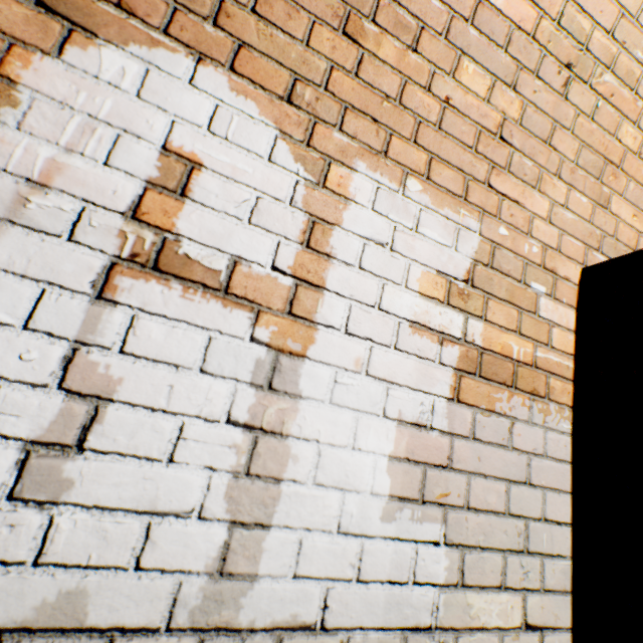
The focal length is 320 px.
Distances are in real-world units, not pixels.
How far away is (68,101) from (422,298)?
0.96 metres

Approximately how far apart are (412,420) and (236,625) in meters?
0.58

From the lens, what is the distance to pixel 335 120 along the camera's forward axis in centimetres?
91

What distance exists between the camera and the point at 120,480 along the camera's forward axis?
604mm

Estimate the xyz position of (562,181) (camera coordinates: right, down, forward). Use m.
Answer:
(0.93, -0.54, 1.24)

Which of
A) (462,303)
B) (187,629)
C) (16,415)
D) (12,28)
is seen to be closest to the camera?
(16,415)

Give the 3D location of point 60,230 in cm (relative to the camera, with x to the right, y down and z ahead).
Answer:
(-52, -18, 64)

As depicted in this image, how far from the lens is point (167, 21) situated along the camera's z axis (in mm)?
771

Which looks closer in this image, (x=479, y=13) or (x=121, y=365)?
(x=121, y=365)

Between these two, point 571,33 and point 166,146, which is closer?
point 166,146

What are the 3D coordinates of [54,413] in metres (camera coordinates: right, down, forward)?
(-0.49, 0.17, 0.59)

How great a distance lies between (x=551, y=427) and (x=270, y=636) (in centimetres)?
101

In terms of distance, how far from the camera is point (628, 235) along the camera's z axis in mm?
1374

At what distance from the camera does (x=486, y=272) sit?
107 cm

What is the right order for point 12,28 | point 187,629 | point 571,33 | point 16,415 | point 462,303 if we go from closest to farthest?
point 16,415, point 187,629, point 12,28, point 462,303, point 571,33

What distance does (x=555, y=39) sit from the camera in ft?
3.79

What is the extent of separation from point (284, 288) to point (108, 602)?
682mm

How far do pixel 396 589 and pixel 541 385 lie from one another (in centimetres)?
77

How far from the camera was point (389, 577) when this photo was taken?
769 mm

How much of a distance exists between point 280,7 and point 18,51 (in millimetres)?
629

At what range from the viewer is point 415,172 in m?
1.00

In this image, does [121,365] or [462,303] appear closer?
[121,365]

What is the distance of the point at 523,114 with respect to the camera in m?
1.17
